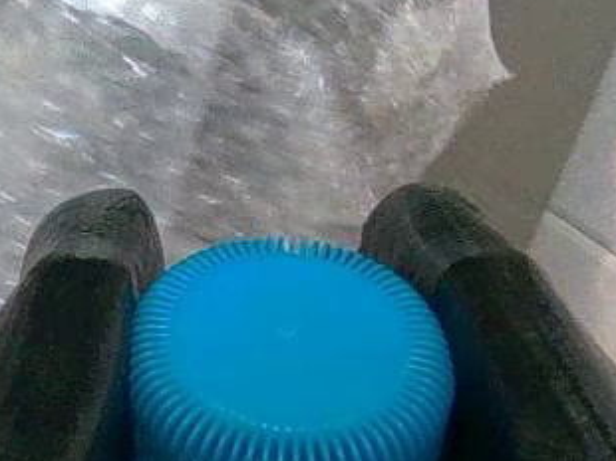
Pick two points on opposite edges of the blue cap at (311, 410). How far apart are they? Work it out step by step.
Real size ~ 2.6 cm
Endpoints: (134, 410), (448, 410)
Size in pixels = 448 - 134 = 314 px
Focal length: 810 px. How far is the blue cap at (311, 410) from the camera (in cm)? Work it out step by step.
Depth = focal length * real size / size in pixels = 810 * 2.6 / 314 = 6.7 cm
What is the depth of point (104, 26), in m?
0.158
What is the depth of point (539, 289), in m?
0.072
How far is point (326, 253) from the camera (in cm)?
7.9
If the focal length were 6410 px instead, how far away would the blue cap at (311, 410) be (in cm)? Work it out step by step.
Depth = focal length * real size / size in pixels = 6410 * 2.6 / 314 = 53.1 cm
